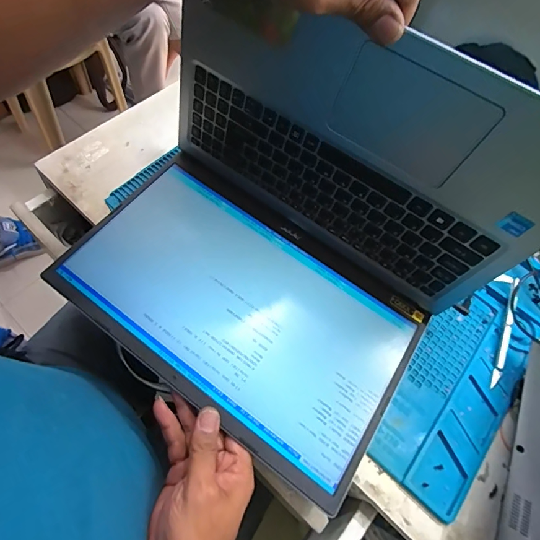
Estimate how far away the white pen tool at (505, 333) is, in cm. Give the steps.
Edges: (515, 278), (494, 388)
Real size across the view ≈ 12.2 cm
Size in the image = √((515 − 494)² + (388 − 278)²) = 112 px
Focal length ≈ 380 px
Distance from the camera = focal length × real size ÷ size in the image = 380 × 12.2 ÷ 112 = 41.4 cm
